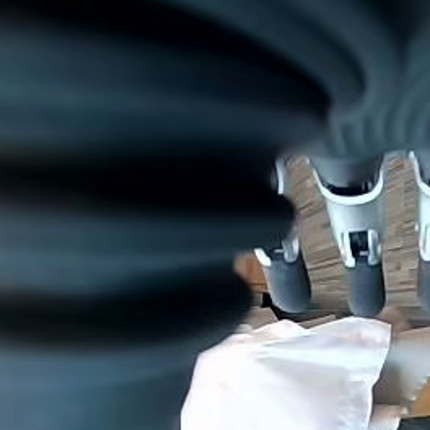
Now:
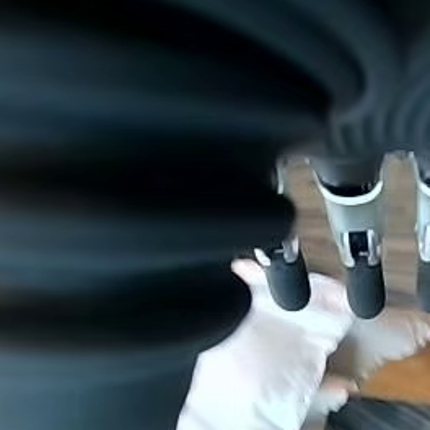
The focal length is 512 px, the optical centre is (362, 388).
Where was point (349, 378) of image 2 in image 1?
[397, 404]
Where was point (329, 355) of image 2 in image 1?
[374, 386]
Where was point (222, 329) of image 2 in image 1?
on the gripper
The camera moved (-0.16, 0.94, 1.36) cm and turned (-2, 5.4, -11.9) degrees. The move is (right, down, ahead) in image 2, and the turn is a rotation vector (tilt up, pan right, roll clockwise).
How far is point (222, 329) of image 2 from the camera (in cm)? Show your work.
Same point in image 1: it moves with the camera, so can't triangulate
Depth ≈ 8.6 cm
